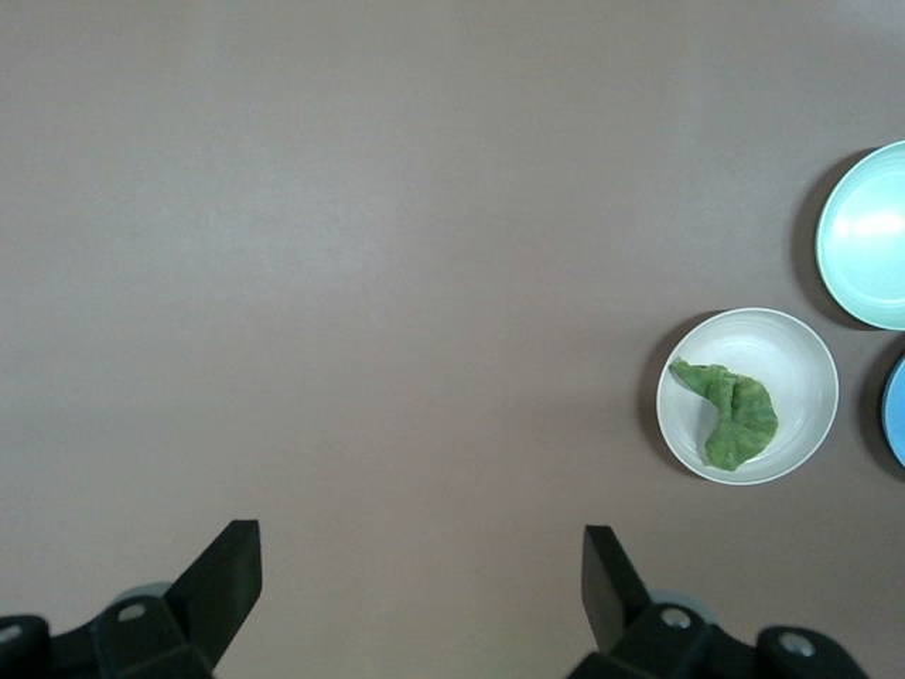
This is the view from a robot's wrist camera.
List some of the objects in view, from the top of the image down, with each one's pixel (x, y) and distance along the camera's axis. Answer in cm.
1. light turquoise bowl: [860, 238], 58.5 cm
2. white bowl: [772, 347], 60.3 cm
3. green lettuce leaf: [748, 419], 60.8 cm

